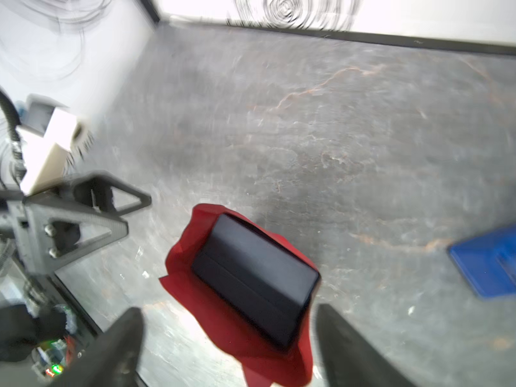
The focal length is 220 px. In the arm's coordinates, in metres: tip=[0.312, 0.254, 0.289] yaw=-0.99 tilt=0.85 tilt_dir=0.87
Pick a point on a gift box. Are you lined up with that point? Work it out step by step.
Gift box: at (254, 281)
Where the gripper would land if it went straight down: (273, 292)
Error right in the image ≈ -0.019 m
Error up in the image ≈ 0.010 m
Image right, in the arm's axes = (cos(yaw), sin(yaw)) = (cos(-0.99), sin(-0.99)) = (0.549, -0.836)
Image up, in the arm's axes = (-sin(yaw), cos(yaw)) = (0.836, 0.549)
Move = error right × image right + error up × image up = -0.019 × (0.549, -0.836) + 0.010 × (0.836, 0.549) = (-0.002, 0.021) m
Goal = tip + move = (0.312, 0.254) + (-0.002, 0.021) = (0.310, 0.275) m
Length of the move = √((-0.002)² + 0.021²) = 0.021 m
Lined up (within 0.02 m)? 0.021 ≥ 0.02, so no
